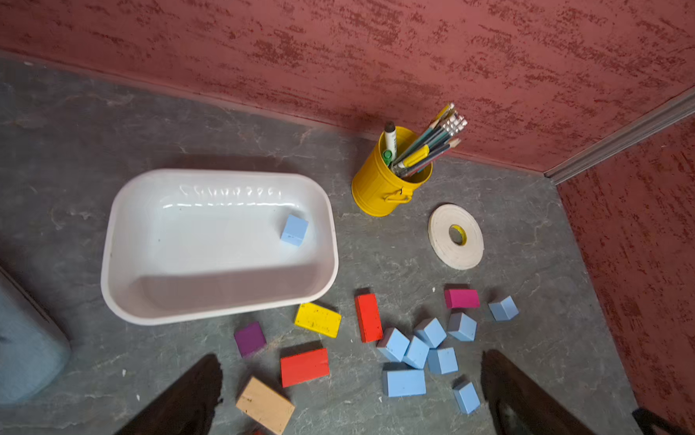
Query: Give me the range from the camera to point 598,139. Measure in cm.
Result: 61.9 cm.
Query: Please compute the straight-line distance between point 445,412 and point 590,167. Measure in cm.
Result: 67.5 cm.
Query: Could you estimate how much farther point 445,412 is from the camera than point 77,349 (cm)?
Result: 10.4 cm.
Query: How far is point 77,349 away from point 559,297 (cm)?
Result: 78.4 cm.
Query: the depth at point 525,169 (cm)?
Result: 71.8 cm.
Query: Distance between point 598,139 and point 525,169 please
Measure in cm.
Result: 15.6 cm.
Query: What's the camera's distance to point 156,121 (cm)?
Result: 40.1 cm.
